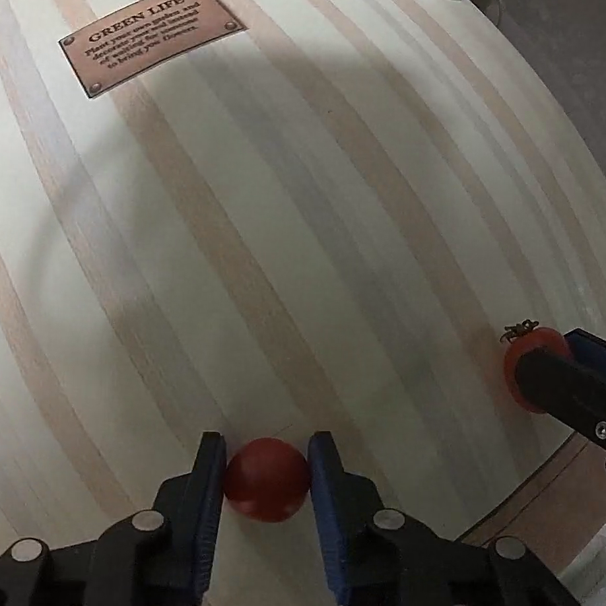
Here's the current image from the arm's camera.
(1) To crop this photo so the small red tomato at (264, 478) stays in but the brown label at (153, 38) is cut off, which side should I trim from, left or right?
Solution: Left.
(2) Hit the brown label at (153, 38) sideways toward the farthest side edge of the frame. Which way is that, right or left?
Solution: Right.
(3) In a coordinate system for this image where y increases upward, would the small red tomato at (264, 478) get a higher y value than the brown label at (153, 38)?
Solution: No.
